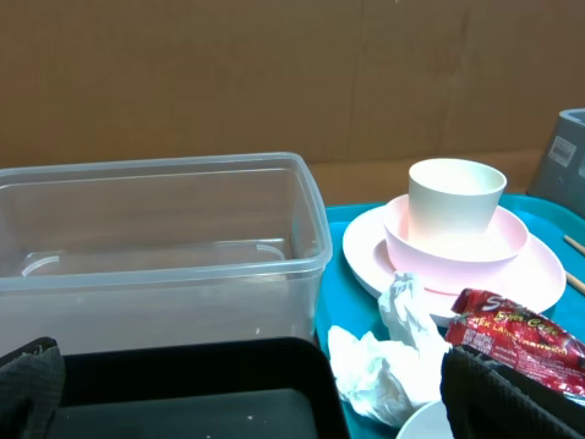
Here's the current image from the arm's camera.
Query: Seen from the camera, is the motion right or left when the hand shifts sideways from where the red wrapper at (x=529, y=341) is to where the crumpled tissue at (x=388, y=355) is?
Result: left
Query: To tap the white cup at (x=455, y=201) on the edge farthest from the gripper, which edge should the gripper aim for, left or right as seen by the camera?
Result: right
Query: If this photo were rotated 90 degrees counterclockwise, would the red wrapper at (x=529, y=341) end up nearer the bottom or top?
Result: top
Query: Seen from the camera, to align the gripper with the crumpled tissue at (x=388, y=355), should I move the crumpled tissue at (x=388, y=355) right or left?
Result: left
